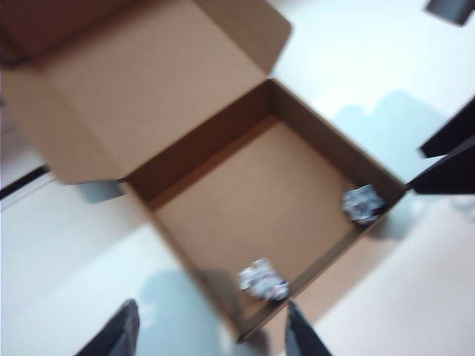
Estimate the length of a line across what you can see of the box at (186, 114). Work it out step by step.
Real size ~ 24.0 cm
Opposite edges: (115, 180), (286, 22)
Apparent size = sqrt((286 - 115)**2 + (180 - 22)**2) = 233 px
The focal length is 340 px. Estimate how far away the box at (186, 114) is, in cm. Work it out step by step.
Distance = focal length * real size / apparent size = 340 * 24.0 / 233 = 35.0 cm
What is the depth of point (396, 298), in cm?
32.4
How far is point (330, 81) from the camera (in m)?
0.441
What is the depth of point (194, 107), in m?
0.361
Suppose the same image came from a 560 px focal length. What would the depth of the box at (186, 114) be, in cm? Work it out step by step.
Distance = focal length * real size / apparent size = 560 * 24.0 / 233 = 57.7 cm
